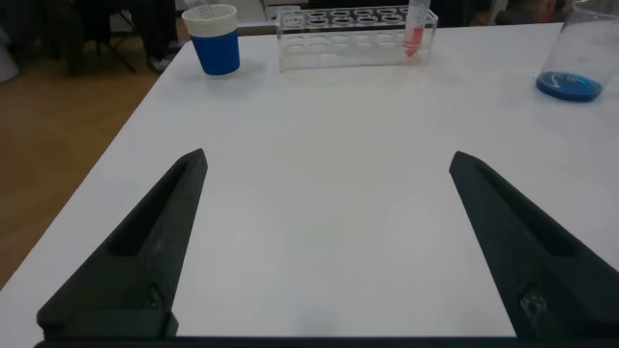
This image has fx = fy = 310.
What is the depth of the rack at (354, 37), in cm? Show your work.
Real span ~ 23.6 cm
Opposite edges: (279, 40), (432, 35)
Apparent span = sqrt((432 - 279)**2 + (40 - 35)**2) = 153 px
Depth = focal length * real span / apparent span = 310 * 23.6 / 153 = 47.8 cm
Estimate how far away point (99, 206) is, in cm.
30.4
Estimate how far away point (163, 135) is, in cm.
38.4
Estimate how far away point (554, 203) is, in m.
0.283
